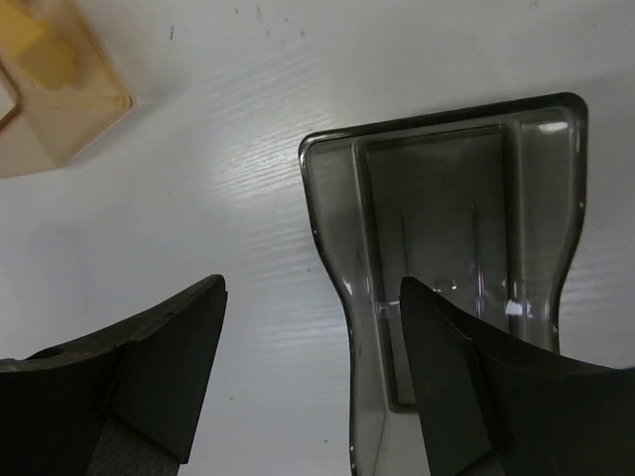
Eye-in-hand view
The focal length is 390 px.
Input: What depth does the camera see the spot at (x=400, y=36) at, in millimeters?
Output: 166 millimeters
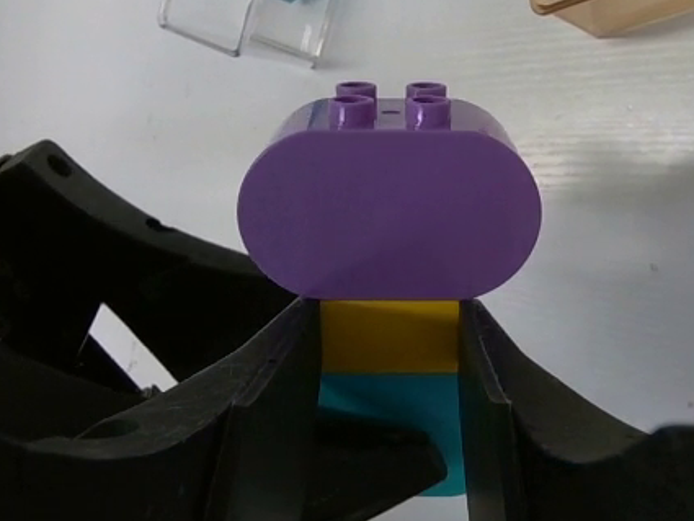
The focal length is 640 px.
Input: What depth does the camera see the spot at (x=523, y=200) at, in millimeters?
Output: 127 millimeters
